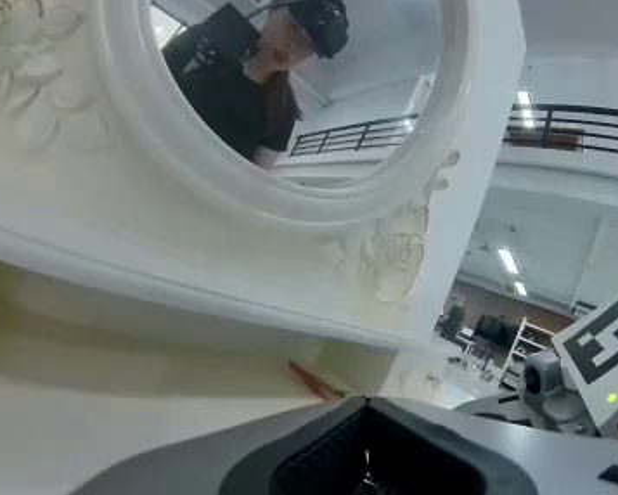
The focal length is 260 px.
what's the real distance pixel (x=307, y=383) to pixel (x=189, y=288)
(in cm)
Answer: The distance is about 18.1 cm.
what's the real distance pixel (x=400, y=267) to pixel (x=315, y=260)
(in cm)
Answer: The distance is about 16.9 cm.
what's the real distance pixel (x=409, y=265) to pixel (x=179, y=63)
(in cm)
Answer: The distance is about 40.5 cm.
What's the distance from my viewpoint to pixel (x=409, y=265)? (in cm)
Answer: About 41.9 cm from the camera.
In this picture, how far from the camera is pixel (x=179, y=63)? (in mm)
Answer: 199 mm, roughly.
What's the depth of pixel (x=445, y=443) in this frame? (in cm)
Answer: Somewhere near 5.5 cm.
